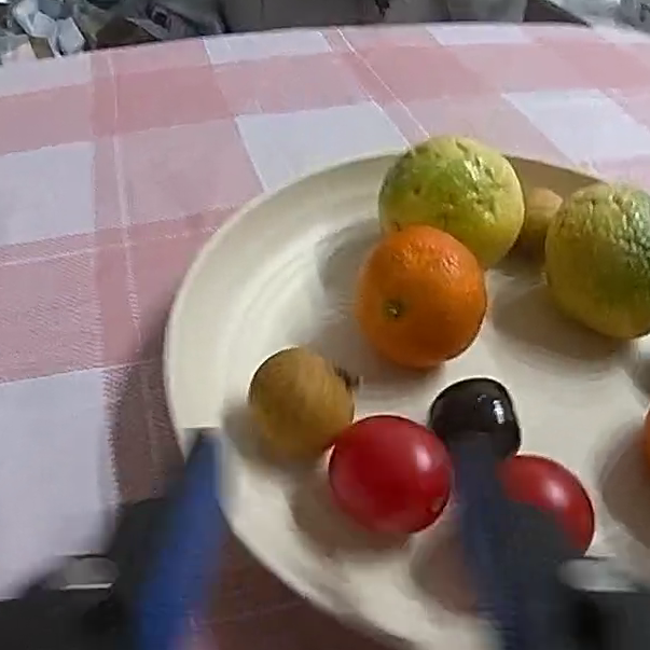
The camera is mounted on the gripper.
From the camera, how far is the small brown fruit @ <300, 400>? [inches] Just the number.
6.2
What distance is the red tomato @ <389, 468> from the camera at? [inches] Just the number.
5.5
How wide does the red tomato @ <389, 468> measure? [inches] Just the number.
1.1
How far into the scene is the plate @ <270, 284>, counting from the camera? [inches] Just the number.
8.5
